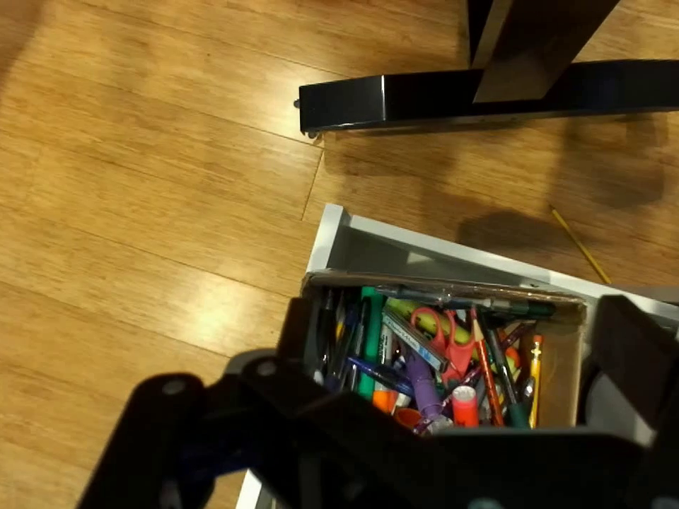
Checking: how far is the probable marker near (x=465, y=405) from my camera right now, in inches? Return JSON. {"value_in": 14.8}
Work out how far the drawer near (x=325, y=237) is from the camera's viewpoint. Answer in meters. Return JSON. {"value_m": 0.460}
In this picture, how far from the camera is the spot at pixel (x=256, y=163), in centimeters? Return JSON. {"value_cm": 97.1}
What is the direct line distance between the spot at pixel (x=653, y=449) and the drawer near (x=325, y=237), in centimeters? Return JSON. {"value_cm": 39.0}
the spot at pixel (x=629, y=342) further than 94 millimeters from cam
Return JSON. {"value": true}
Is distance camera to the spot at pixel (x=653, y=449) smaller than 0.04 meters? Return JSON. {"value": false}
